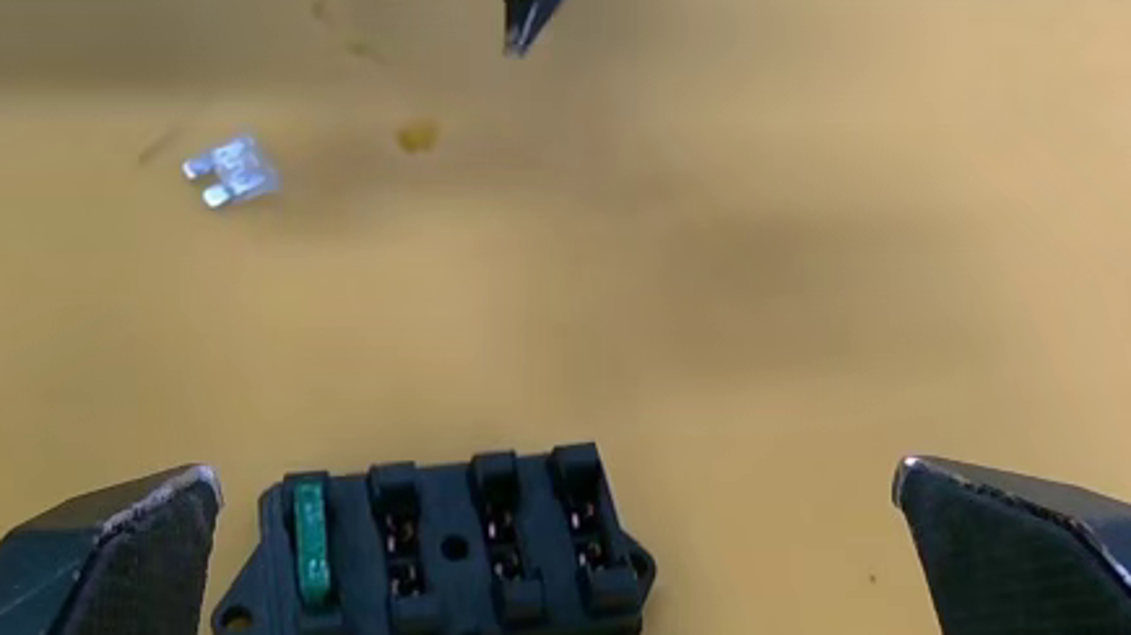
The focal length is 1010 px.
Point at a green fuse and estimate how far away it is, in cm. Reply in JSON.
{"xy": [313, 540], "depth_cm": 16.1}
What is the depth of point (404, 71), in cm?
26.3
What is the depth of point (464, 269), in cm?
23.1
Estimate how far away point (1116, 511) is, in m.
0.08
